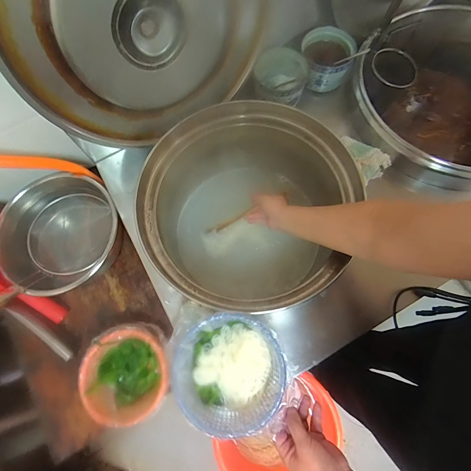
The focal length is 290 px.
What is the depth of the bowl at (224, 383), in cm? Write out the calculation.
Opposite edges: (233, 313), (233, 440)
Physical size ~ 21.9 cm
Apparent size = 440 - 313 = 127 px
Distance from the camera = focal length * physical size / apparent size = 290 * 21.9 / 127 = 50.0 cm
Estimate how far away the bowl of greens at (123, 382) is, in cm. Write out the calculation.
Opposite edges: (123, 325), (123, 427)
Physical size ~ 22.5 cm
Apparent size = 427 - 325 = 102 px
Distance from the camera = focal length * physical size / apparent size = 290 * 22.5 / 102 = 64.0 cm
